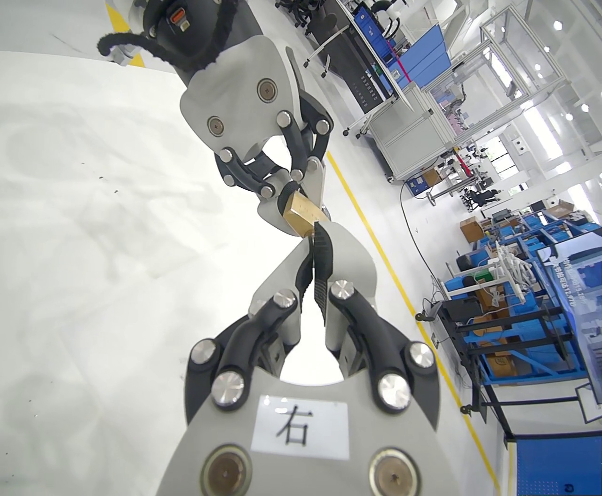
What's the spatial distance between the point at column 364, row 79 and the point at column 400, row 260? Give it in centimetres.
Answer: Estimated: 220 centimetres.
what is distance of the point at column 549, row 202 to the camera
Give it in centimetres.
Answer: 528 centimetres or so.
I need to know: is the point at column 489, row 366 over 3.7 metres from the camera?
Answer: Nope
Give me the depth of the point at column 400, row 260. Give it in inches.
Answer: 93 inches, roughly.
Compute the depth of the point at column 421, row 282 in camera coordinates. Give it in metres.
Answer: The depth is 2.49 metres.
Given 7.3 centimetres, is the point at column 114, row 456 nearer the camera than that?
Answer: Nope
